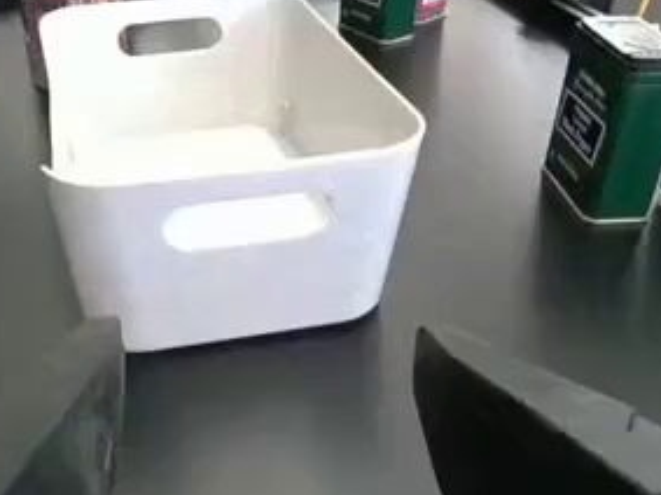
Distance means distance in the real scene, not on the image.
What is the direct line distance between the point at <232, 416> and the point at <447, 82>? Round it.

approximately 33 centimetres

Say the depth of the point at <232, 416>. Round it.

approximately 27 centimetres

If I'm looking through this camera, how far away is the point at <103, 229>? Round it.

approximately 25 centimetres

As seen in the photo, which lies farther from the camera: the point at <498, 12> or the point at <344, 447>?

the point at <498, 12>

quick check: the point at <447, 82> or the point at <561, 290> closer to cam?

the point at <561, 290>

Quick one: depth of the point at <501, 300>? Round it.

approximately 33 centimetres

